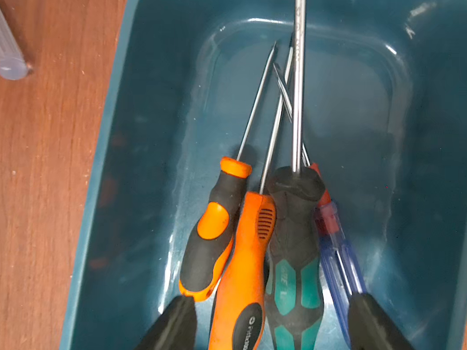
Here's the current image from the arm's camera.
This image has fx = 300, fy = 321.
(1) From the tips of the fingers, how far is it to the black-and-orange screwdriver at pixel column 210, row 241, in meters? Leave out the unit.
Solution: 0.082
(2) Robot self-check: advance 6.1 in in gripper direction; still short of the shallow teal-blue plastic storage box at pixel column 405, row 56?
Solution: Nope
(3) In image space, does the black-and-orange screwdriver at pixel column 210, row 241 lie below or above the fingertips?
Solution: Above
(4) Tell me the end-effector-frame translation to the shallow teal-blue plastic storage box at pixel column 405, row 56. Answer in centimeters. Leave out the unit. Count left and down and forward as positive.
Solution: [-7.5, -5.3, 12.1]
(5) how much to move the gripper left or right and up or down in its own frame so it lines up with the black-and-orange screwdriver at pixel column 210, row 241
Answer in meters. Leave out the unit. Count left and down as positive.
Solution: [0.039, 0.031]
